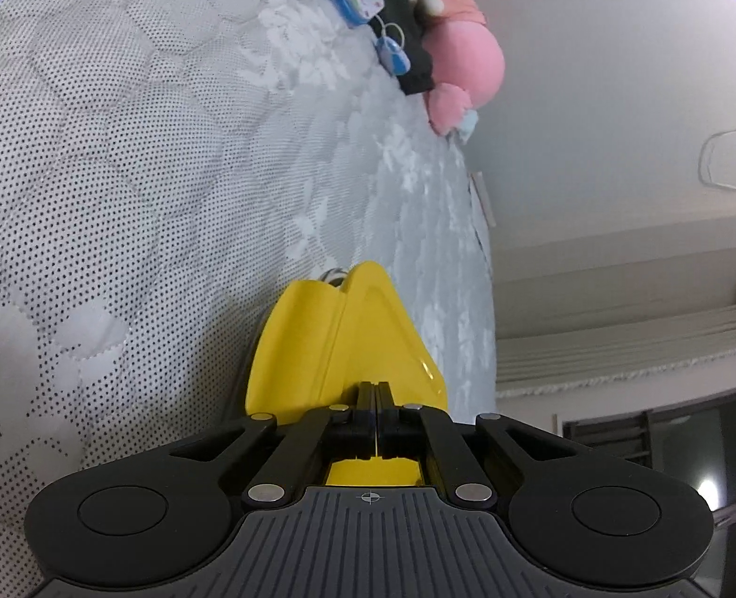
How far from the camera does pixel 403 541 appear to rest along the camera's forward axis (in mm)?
48

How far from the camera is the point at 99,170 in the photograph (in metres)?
0.110

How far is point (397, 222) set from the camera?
43.3cm

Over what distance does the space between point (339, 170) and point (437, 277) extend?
292 mm

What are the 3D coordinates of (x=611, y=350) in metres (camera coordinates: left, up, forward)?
(-1.342, -0.276, 1.591)

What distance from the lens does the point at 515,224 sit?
138.0 centimetres

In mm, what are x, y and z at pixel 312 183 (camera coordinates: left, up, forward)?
(44, 91, 267)

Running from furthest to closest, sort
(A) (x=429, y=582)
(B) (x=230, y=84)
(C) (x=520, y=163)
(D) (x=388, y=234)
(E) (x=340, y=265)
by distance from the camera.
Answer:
(C) (x=520, y=163) > (D) (x=388, y=234) > (E) (x=340, y=265) > (B) (x=230, y=84) > (A) (x=429, y=582)

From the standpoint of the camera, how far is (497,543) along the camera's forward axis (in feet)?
0.147

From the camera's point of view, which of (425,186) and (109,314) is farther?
(425,186)

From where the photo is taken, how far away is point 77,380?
9.6cm

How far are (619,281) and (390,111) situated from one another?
156.0cm

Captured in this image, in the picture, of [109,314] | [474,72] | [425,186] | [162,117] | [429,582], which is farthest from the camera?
[474,72]

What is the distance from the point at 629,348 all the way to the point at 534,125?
132.5 cm

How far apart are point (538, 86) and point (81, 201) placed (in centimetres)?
125.6

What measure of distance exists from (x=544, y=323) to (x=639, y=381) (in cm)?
67.5

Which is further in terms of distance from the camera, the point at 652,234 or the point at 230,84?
the point at 652,234

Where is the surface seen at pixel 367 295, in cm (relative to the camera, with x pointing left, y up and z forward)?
(0.0, 0.2, 16.8)

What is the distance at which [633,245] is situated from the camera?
125.7 centimetres

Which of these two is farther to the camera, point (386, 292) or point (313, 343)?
point (386, 292)

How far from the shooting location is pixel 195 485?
0.058m

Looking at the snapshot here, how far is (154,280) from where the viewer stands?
0.136 m

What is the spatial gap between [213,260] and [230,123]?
90 mm
